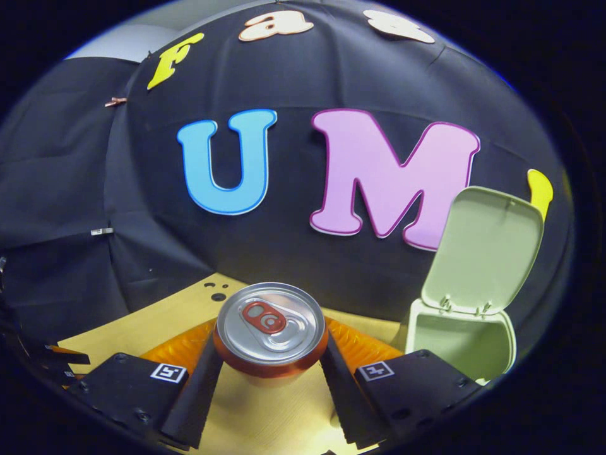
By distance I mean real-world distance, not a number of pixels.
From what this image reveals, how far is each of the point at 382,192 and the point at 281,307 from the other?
1.183ft

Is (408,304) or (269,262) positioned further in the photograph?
(269,262)

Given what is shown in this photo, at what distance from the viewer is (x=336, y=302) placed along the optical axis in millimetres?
592

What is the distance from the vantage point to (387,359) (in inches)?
3.00

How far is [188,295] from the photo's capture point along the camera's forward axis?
0.634m

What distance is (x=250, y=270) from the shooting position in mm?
673

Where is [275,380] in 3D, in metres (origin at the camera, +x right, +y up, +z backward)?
(-0.010, -0.096, -0.081)

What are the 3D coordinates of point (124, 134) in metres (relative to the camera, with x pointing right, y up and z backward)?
(-0.621, 0.402, -0.439)

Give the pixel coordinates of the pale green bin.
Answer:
(461,340)

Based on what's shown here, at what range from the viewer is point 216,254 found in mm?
694

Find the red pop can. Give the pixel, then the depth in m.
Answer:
[270, 328], 0.081 m

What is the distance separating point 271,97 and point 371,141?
249 millimetres

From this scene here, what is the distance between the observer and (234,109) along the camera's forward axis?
402 mm

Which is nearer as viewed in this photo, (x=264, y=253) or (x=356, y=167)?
(x=356, y=167)

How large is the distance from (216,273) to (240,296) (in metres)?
0.852

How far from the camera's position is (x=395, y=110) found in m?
0.306

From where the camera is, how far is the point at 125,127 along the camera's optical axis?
1.409 ft

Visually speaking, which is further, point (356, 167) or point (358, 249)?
point (358, 249)

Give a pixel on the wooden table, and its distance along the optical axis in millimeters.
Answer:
[148,326], 409 millimeters

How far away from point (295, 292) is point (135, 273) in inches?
38.46
